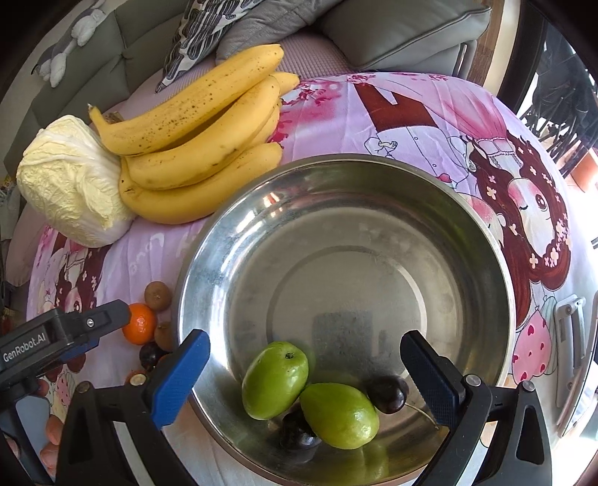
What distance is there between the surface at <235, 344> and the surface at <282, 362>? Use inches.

2.0 inches

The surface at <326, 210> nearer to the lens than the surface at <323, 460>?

no

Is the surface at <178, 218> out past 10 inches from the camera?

no

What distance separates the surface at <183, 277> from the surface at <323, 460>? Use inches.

6.4 inches

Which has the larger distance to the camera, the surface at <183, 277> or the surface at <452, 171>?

the surface at <452, 171>

